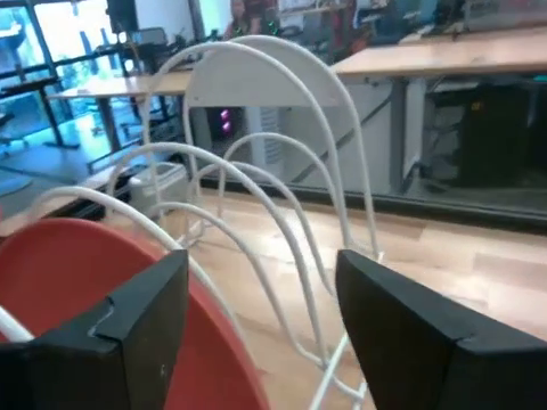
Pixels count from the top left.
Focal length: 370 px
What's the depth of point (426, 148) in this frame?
227.4 centimeters
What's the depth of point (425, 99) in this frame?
208.5 centimeters
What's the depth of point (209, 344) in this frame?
14.2 centimeters
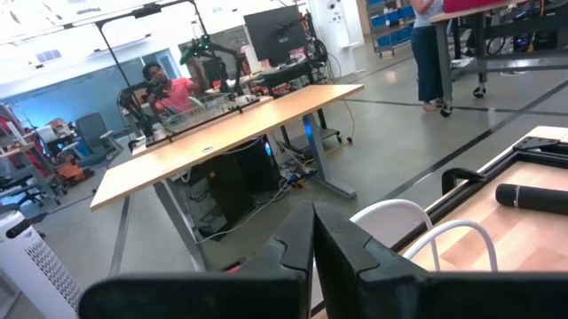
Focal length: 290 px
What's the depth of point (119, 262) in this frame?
235.2 centimeters
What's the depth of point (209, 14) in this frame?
351.7 centimeters
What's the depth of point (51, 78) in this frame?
404.9 centimeters
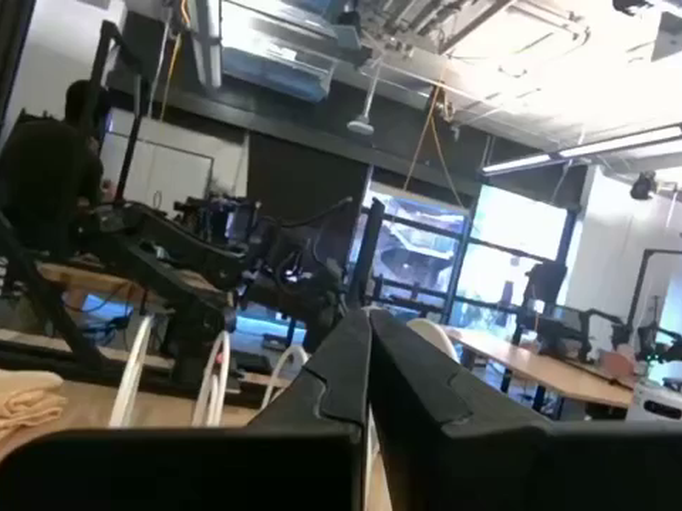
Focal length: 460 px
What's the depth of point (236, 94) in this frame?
432.8 centimeters
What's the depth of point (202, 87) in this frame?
426.1 centimeters
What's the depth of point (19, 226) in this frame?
67.5 centimeters
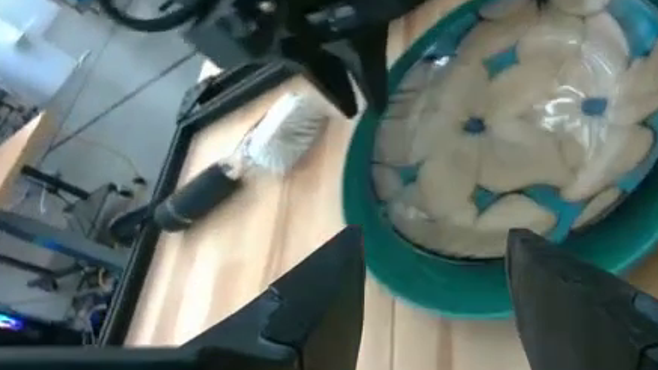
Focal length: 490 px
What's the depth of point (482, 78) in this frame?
33.9 centimeters
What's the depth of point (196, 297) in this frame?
50.3 centimeters
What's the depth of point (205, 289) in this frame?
49.9 centimeters
